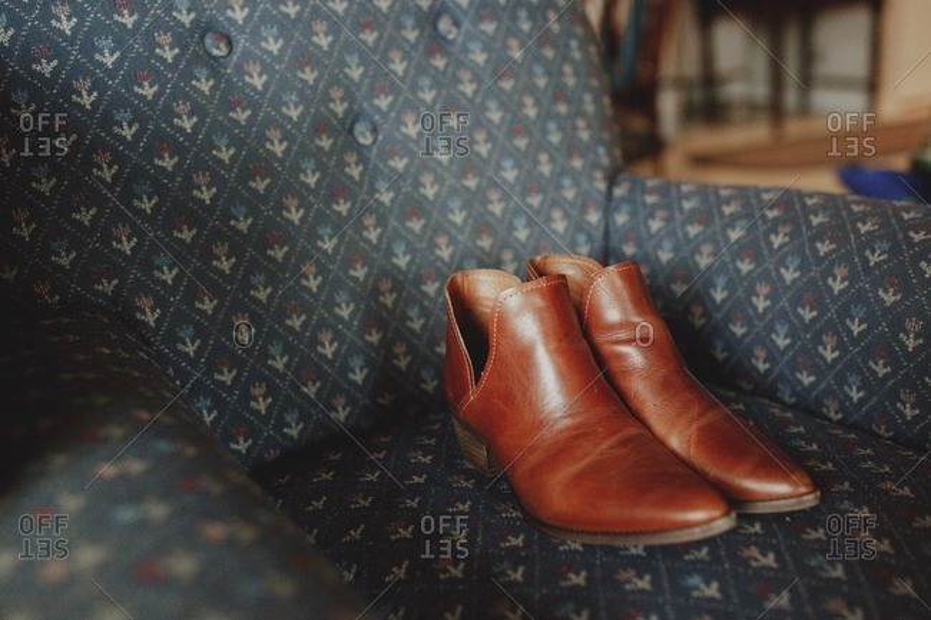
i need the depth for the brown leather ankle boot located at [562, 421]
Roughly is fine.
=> Relative to the camera, the brown leather ankle boot located at [562, 421] sits at a depth of 77 cm.
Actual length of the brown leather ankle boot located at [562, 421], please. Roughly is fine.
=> The real-world length of the brown leather ankle boot located at [562, 421] comes to approximately 25 cm.
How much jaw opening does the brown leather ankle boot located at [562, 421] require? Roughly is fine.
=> The brown leather ankle boot located at [562, 421] is approximately 11 cm in width.
